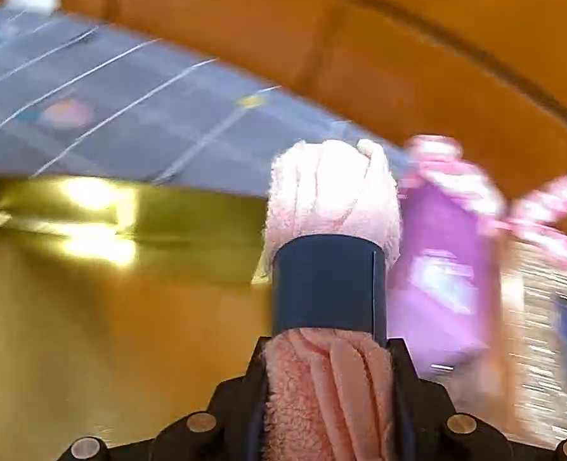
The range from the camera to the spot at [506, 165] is 446 millimeters.
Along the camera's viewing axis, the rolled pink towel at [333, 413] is 83 millimeters out.
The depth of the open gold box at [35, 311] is 212 millimeters.
